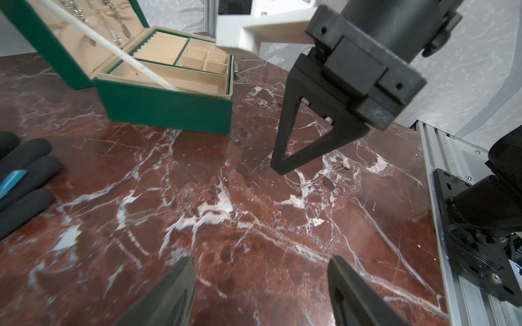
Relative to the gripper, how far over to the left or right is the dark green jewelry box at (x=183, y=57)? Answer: My estimate is 13.4 centimeters to the left.
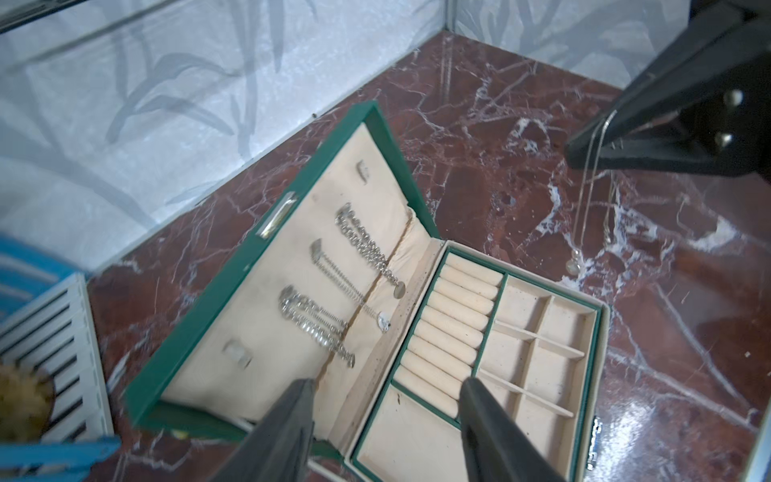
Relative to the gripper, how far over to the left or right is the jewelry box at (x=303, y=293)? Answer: My estimate is 6.1 centimeters to the left.
